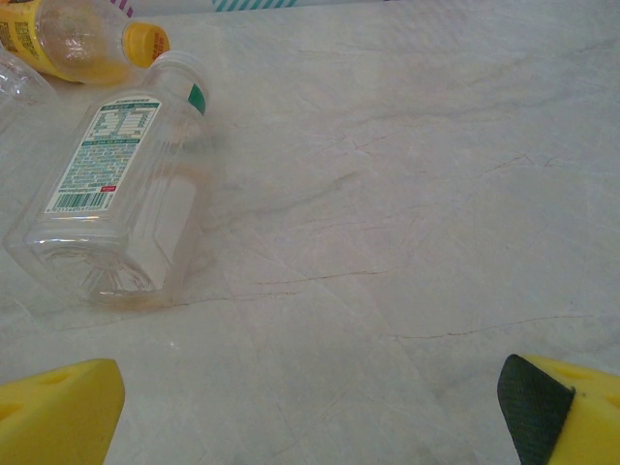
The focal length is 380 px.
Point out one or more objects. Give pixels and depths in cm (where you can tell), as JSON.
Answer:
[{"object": "yellow bottle", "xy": [77, 39], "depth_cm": 28.2}, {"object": "clear bottle", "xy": [122, 193]}]

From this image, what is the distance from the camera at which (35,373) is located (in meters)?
0.166

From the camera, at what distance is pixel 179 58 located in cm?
23.6

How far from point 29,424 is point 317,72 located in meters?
0.289

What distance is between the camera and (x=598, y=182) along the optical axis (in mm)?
206

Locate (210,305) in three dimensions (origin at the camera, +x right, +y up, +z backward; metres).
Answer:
(-0.045, -0.034, -0.179)

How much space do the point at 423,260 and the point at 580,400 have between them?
0.120 meters

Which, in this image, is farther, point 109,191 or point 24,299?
point 24,299

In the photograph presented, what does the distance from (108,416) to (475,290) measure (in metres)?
0.151

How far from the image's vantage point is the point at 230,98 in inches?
11.22

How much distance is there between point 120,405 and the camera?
0.094 metres

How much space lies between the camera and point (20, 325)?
7.09 inches

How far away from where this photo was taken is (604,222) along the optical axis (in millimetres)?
190

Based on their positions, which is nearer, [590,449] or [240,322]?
[590,449]

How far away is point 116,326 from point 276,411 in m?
0.086

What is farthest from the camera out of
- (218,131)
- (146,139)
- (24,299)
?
(218,131)

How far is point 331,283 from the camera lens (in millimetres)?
181

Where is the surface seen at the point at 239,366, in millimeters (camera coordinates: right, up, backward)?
(-28, -56, -160)
